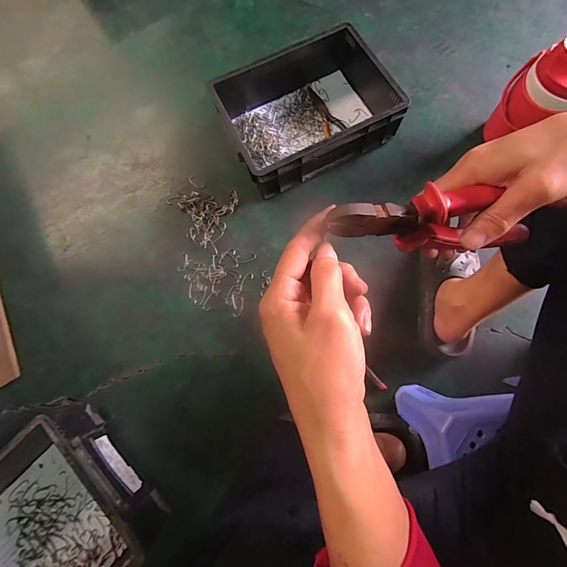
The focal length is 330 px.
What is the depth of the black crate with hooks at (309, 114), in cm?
70.0
